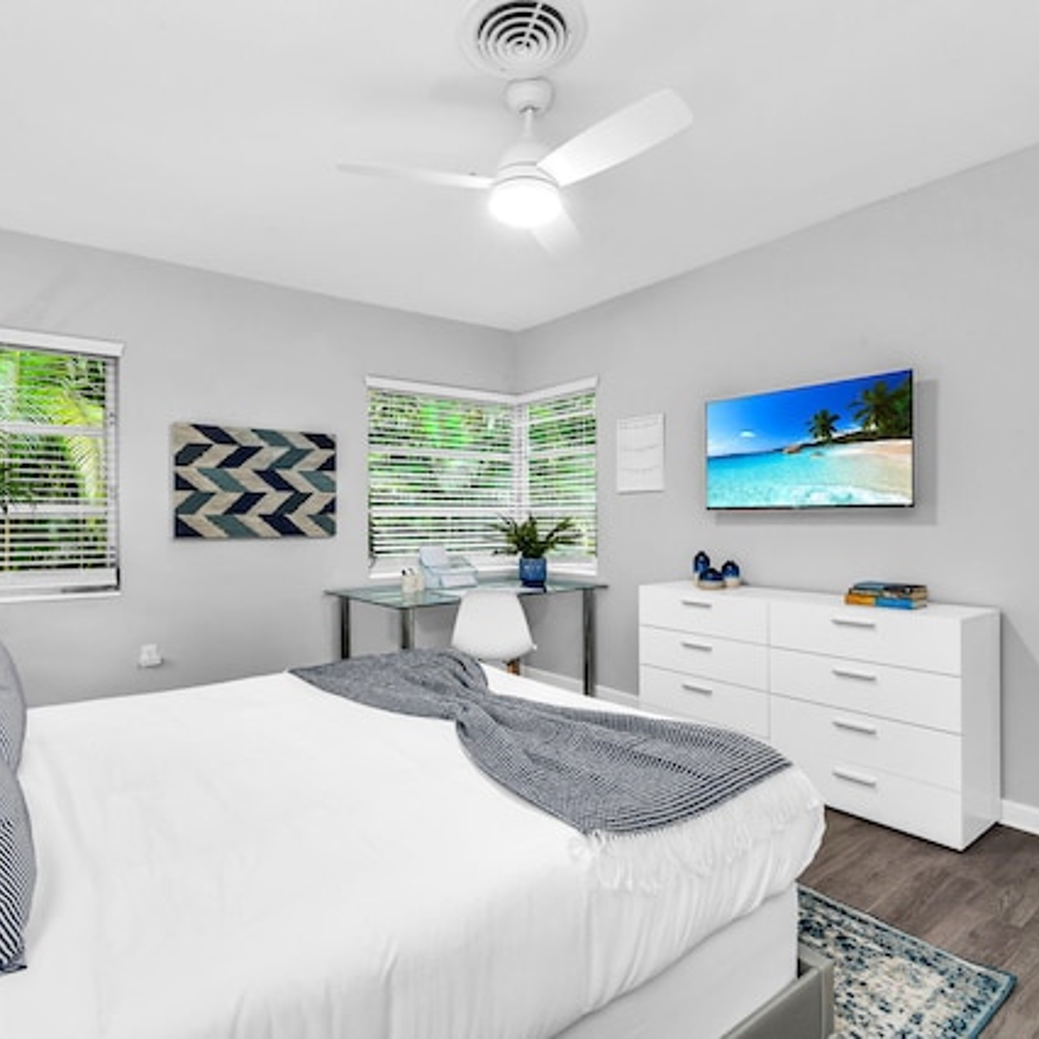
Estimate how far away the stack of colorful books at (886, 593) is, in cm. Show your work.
Endpoints: (845, 593), (928, 598)
Physical size ≈ 33.2 cm
Size in the image = √((928 - 845)² + (598 - 593)²) = 83 px
Focal length ≈ 740 px
Distance from the camera = focal length · physical size / size in the image = 740 · 33.2 / 83 = 296.0 cm
